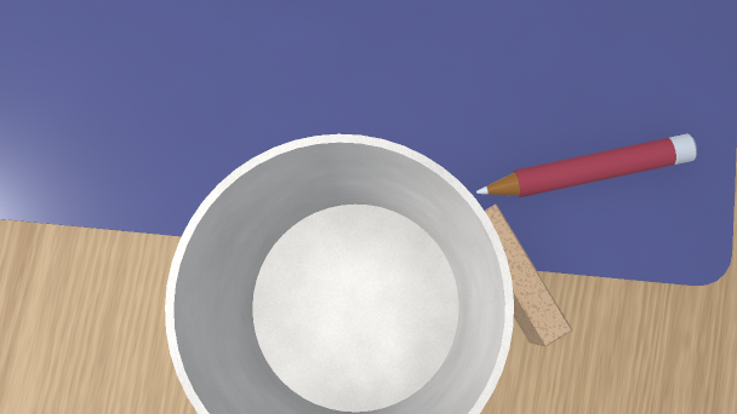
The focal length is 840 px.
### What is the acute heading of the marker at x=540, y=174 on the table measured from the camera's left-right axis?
Around 12°

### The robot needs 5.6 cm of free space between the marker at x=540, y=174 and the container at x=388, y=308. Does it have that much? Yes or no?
No

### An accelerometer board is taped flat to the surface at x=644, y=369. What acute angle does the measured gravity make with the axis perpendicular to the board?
Around 0°

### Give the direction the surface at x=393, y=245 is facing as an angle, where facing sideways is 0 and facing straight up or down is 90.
Around 90°

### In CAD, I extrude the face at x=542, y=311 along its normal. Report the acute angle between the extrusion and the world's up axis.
Around 0°

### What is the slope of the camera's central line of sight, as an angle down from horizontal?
Around 83°

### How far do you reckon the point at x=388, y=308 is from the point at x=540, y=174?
Around 9.3 cm

